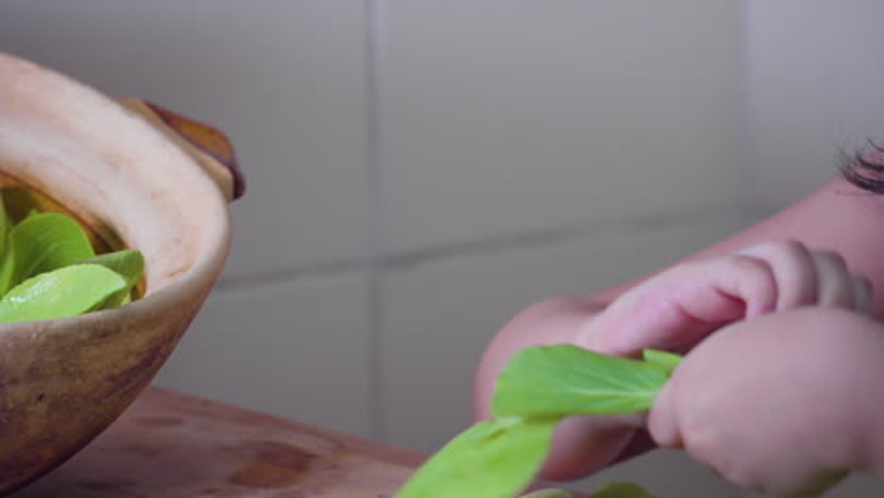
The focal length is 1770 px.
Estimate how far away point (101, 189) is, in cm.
89.0
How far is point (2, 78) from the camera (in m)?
0.902
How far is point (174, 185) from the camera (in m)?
0.870
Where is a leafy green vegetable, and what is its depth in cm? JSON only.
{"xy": [573, 383], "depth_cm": 73.7}
